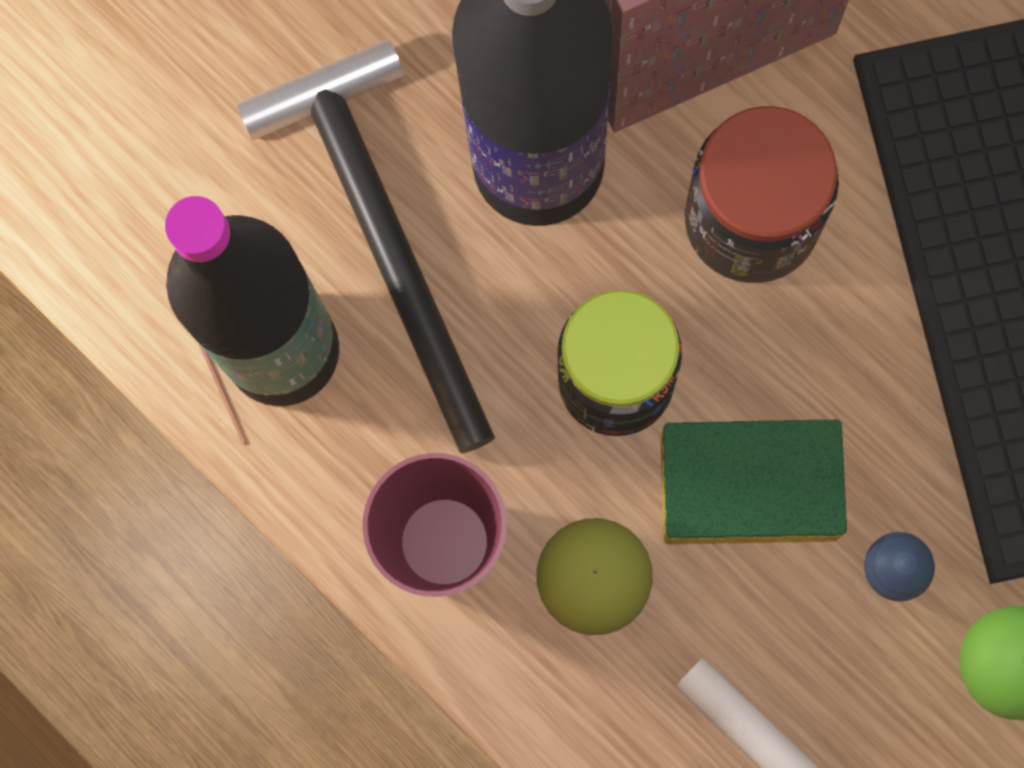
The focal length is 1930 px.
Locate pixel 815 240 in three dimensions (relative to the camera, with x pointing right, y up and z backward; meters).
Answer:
(0.191, 0.090, -1.213)

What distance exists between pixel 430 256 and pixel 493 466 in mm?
146

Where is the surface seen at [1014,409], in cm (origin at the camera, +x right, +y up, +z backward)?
(32.0, -1.6, -122.6)

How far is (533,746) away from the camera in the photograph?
1.208 m

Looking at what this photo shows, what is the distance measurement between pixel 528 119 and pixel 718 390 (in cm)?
27.1

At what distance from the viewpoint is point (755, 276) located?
1.238m

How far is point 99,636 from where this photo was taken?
1.942 m

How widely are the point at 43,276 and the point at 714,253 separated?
1.451 feet

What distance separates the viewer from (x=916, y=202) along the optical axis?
49.25 inches

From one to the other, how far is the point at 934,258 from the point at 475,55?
37.2 centimetres

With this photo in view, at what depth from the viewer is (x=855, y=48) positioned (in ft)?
4.232

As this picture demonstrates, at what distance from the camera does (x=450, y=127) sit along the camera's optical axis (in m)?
1.287

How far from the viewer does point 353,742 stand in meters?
1.914

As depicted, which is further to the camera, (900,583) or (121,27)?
(121,27)

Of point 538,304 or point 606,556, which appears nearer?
point 606,556

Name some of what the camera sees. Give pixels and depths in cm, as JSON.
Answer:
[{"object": "jar", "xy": [760, 194], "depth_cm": 115.9}, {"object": "ball", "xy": [899, 566], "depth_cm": 118.0}]

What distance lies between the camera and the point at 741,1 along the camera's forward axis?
114.5 centimetres
